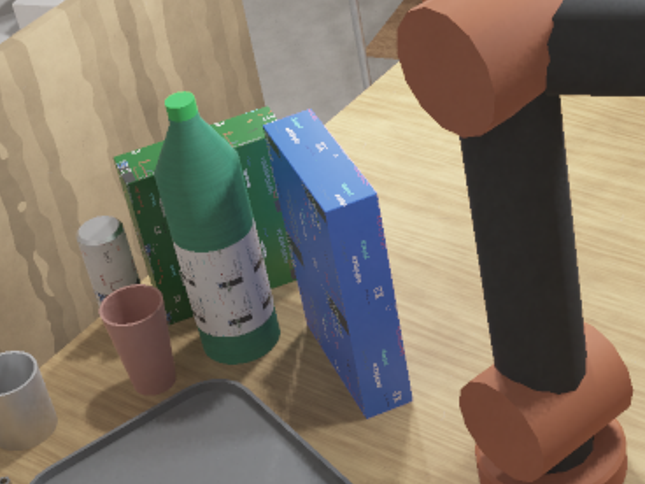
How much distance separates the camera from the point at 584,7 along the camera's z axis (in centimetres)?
113.5

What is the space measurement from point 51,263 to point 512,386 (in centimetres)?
99.2

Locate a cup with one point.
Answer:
(141, 337)

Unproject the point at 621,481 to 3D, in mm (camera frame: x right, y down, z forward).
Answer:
(279, 223, 1396)

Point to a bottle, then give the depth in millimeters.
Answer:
(214, 237), 1536 millimeters

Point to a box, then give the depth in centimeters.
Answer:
[340, 260], 141.4 centimeters

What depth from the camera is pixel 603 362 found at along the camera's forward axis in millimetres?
1353

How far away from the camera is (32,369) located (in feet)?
5.230

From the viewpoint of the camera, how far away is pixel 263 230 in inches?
66.39

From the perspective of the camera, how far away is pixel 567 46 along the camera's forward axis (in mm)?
1131

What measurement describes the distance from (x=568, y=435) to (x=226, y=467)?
365 millimetres

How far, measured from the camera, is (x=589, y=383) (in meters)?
1.343

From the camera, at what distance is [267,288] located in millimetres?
1619

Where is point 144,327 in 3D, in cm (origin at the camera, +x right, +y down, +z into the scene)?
(-18.4, 8.8, 155.4)

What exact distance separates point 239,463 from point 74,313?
0.761 metres

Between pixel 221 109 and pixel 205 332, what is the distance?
78.8 cm

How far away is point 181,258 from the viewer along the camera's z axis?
157.3 cm

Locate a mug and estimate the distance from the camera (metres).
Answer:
(18, 409), 1.552 metres
